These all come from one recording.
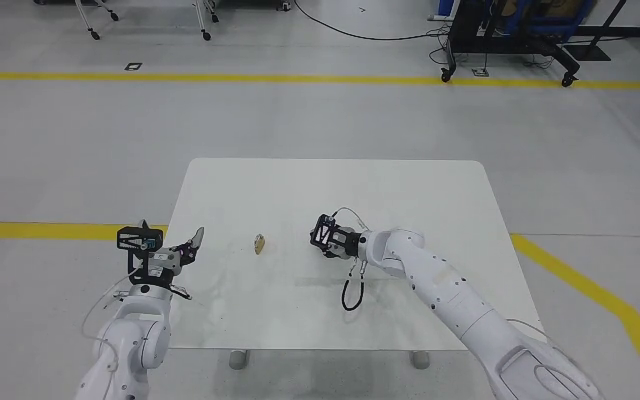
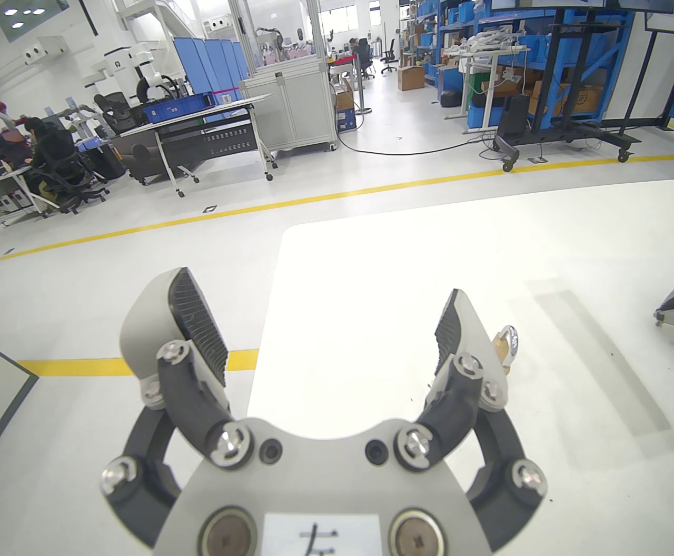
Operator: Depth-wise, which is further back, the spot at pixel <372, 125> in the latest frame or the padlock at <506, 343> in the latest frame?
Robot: spot at pixel <372, 125> in the latest frame
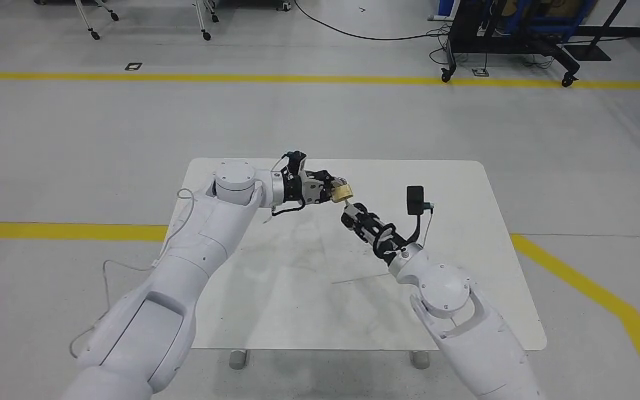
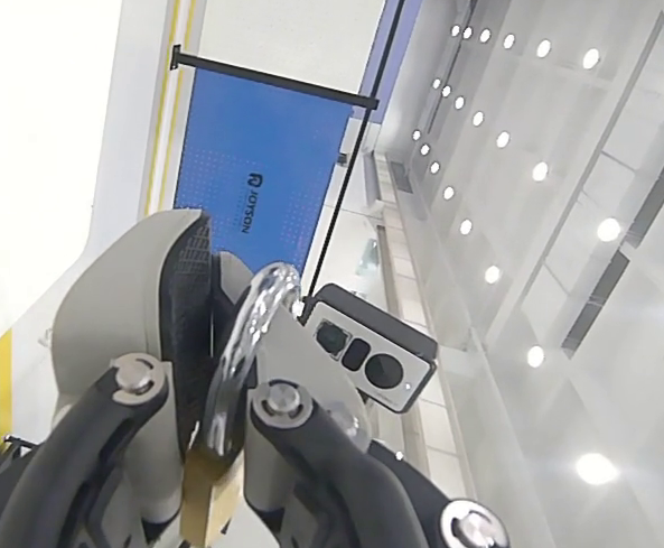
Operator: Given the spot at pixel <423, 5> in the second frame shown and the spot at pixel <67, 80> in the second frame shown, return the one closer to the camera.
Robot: spot at pixel <67, 80> in the second frame shown
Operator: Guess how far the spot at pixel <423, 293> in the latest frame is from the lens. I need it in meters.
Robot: 12.15
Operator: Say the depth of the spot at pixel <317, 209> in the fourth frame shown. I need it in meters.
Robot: 3.29
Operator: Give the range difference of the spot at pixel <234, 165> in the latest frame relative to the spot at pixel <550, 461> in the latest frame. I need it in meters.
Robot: -6.42
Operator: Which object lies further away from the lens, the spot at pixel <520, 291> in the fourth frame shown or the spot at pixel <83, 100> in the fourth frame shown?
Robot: spot at pixel <520, 291> in the fourth frame shown
